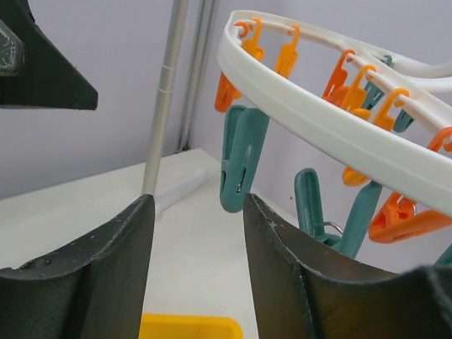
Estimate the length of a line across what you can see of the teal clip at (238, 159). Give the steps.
True size ≈ 2.0 cm
Edges: (221, 155), (257, 164)
Size in pixels = sqrt((257 - 221)^2 + (164 - 155)^2) = 37 px
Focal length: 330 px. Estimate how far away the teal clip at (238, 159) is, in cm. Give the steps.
Distance from the camera = focal length * true size / size in pixels = 330 * 2.0 / 37 = 17.8 cm
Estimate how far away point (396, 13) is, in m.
0.473
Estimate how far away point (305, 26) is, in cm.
35.6
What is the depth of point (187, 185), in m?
0.698
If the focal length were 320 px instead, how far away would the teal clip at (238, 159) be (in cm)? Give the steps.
Distance from the camera = focal length * true size / size in pixels = 320 * 2.0 / 37 = 17.3 cm
